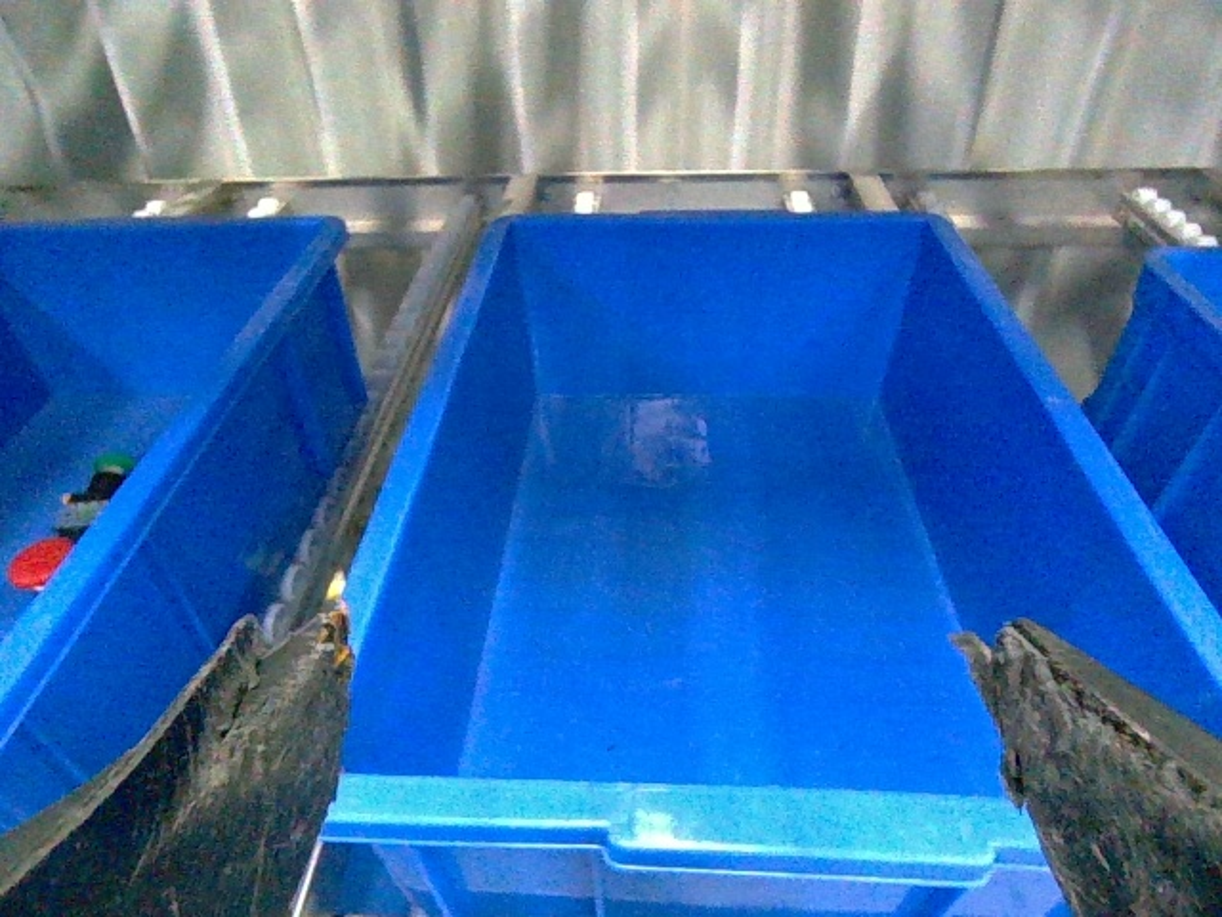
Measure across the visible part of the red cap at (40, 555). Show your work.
Physical size ≈ 4.4 cm
Opposite edges: (17, 588), (55, 537)
Size in pixels = √((55 − 17)² + (588 − 537)²) = 64 px
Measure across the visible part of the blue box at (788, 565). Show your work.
Physical size ≈ 35.6 cm
Opposite edges: (354, 565), (1182, 565)
Size in pixels = 1182 − 354 = 828 px
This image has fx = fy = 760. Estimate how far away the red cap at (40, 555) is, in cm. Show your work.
Depth = focal length × physical size / size in pixels = 760 × 4.4 / 64 = 52.3 cm
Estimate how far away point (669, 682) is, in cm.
49.1
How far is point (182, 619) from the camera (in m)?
0.42
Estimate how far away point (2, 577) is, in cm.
57.7
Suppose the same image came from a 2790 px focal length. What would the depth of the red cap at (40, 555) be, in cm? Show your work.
Depth = focal length × physical size / size in pixels = 2790 × 4.4 / 64 = 191.8 cm
